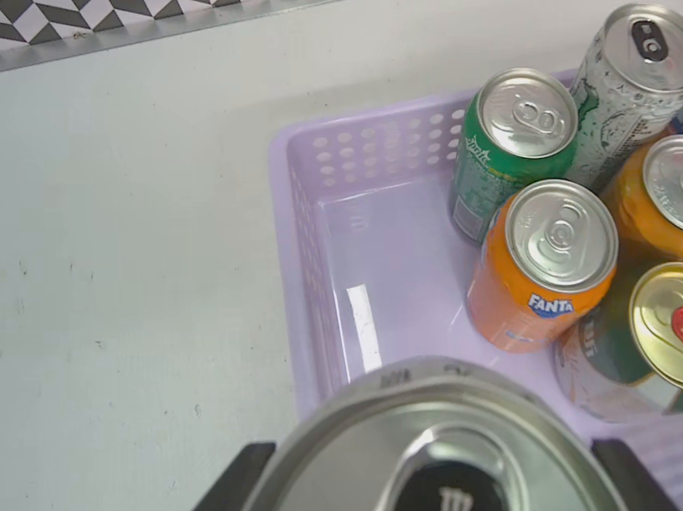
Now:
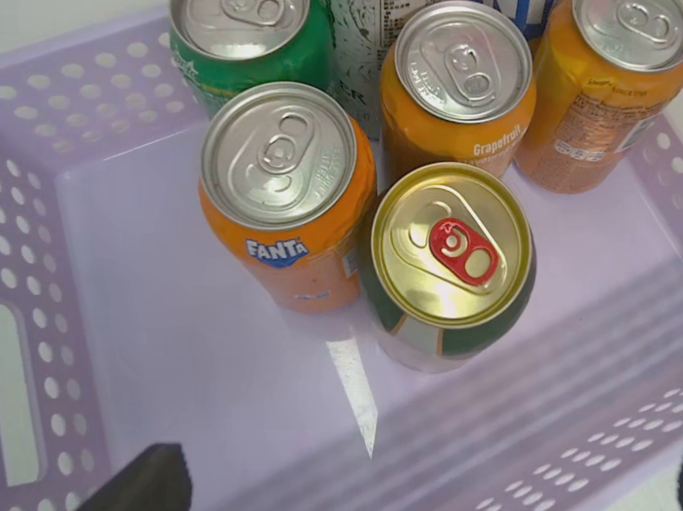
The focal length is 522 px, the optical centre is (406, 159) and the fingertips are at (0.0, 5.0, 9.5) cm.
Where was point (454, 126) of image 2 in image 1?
out of view
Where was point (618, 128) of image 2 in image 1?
out of view
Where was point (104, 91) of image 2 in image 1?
[377, 148]
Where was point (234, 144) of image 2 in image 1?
[525, 221]
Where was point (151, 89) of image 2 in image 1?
[405, 151]
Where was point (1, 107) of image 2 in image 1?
[312, 151]
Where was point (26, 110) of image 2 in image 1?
[324, 155]
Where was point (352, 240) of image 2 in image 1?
[594, 306]
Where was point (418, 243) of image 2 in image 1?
[662, 321]
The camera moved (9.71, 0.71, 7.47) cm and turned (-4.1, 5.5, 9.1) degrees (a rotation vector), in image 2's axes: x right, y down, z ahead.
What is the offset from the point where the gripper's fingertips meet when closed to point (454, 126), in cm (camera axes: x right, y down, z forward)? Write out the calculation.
Same point in image 1: out of view, so can't triangulate
Estimated depth ≈ 19.8 cm
Right of the camera = (x - centre x) × depth / focal length = (454 - 406) × 19.8 / 522 = 1.8 cm
Down from the camera = (y - centre y) × depth / focal length = (126 - 159) × 19.8 / 522 = -1.3 cm
Offset = (right, down, depth) - fingertips = (1.8, -1.3, 19.8) - (0.0, 5.0, 9.5) = (1.8, -6.3, 10.3) cm
Between the fingers? no
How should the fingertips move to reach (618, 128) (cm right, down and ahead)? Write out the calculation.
Same point in image 1: out of view, so can't triangulate
Estimated depth ≈ 23.9 cm
Right of the camera = (x - centre x) × depth / focal length = (618 - 406) × 23.9 / 522 = 9.7 cm
Down from the camera = (y - centre y) × depth / focal length = (128 - 159) × 23.9 / 522 = -1.4 cm
Offset = (right, down, depth) - fingertips = (9.7, -1.4, 23.9) - (0.0, 5.0, 9.5) = (9.7, -6.4, 14.4) cm
Between the fingers? no
